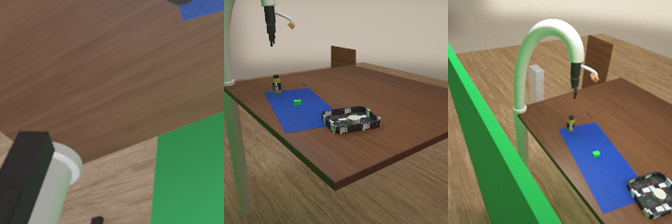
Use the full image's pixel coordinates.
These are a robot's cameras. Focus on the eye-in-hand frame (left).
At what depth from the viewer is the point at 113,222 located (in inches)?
98.66

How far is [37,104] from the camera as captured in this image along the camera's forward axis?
0.462 m

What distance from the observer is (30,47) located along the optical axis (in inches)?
15.83

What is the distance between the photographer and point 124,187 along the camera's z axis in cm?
217.6
